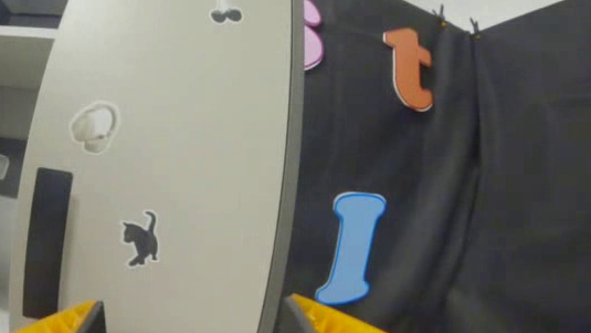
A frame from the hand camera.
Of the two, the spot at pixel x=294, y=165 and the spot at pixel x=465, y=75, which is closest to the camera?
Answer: the spot at pixel x=294, y=165
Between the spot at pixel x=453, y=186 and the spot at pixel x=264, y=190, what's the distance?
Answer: about 84.6 cm
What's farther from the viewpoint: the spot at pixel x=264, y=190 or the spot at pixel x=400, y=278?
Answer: the spot at pixel x=400, y=278
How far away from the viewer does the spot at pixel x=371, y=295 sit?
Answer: about 95.3 cm
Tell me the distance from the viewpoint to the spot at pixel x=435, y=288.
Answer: about 104.3 cm
